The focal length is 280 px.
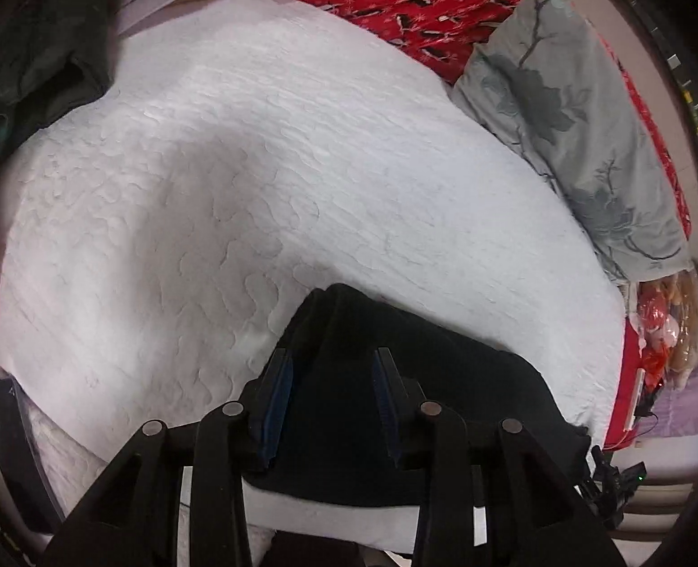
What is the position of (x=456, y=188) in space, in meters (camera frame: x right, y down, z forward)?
(0.106, -0.093, 0.247)

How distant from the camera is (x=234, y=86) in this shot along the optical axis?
0.187 metres

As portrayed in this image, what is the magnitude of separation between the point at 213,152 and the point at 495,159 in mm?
322

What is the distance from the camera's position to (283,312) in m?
0.163

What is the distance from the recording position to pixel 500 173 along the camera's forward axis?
0.955 feet

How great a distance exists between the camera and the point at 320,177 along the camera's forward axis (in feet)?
0.627

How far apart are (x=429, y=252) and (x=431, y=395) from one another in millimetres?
109

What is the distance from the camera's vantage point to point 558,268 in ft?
1.005

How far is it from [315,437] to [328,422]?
0.46 inches

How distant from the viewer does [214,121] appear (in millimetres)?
172

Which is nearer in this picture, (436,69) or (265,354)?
(265,354)

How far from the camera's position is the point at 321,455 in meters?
0.138

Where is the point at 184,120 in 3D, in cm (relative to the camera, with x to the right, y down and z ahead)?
(-12.9, -13.0, 16.4)

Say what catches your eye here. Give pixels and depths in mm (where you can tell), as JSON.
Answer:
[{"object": "red patterned cover", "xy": [434, 20]}, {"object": "grey floral pillow", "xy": [569, 124]}, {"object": "white quilted bedspread", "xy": [254, 191], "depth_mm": 170}, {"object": "black pants", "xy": [465, 371], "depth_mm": 179}]

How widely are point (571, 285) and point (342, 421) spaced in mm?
387

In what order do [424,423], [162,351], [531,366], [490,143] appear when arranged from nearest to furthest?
[424,423]
[162,351]
[531,366]
[490,143]

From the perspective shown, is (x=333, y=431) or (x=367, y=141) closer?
(x=333, y=431)

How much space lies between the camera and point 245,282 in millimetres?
157
